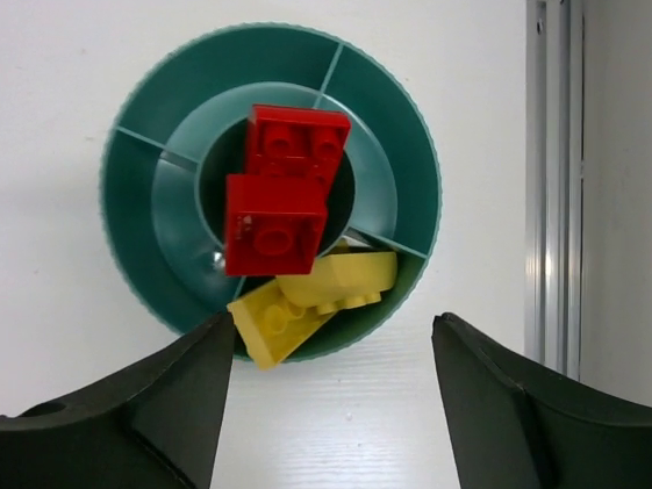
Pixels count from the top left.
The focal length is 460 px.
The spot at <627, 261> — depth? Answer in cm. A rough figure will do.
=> 31 cm
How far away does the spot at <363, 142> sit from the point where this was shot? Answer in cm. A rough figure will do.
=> 27 cm
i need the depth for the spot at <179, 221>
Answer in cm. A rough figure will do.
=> 26 cm
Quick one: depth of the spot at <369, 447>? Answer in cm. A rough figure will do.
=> 30 cm
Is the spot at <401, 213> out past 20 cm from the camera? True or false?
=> true
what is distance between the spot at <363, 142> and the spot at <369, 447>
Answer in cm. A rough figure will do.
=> 20 cm
